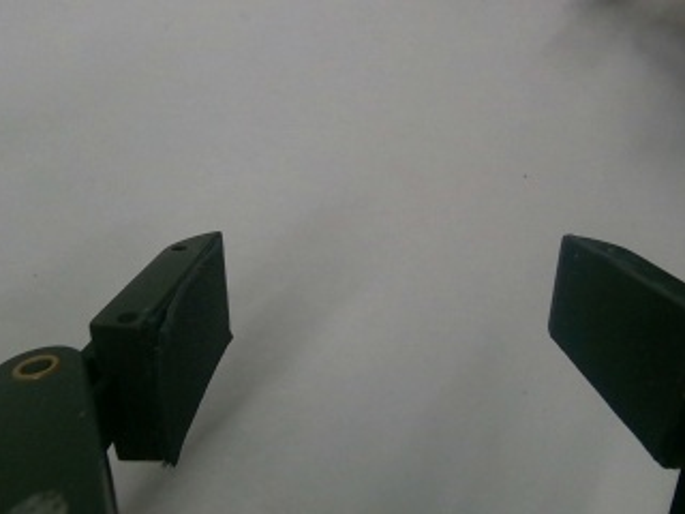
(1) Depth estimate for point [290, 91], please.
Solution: 0.19 m from the camera.
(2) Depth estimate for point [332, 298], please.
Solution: 0.16 m from the camera.
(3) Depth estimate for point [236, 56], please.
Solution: 0.18 m from the camera.
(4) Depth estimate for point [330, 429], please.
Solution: 0.14 m from the camera.
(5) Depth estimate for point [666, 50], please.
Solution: 0.30 m from the camera.
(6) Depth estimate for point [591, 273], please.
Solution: 0.09 m from the camera.
